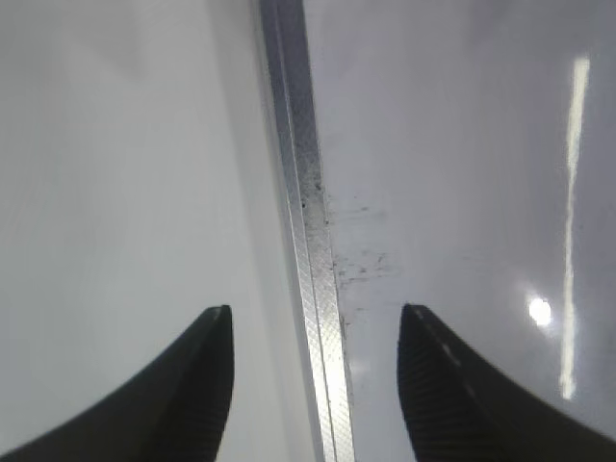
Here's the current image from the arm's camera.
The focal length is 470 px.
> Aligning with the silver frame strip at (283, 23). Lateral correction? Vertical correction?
Left 1.2 cm; up 7.6 cm.
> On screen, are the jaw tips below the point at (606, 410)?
No.
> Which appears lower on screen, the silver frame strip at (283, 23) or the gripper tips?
The gripper tips.
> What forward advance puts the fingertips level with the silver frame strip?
8.8 cm.
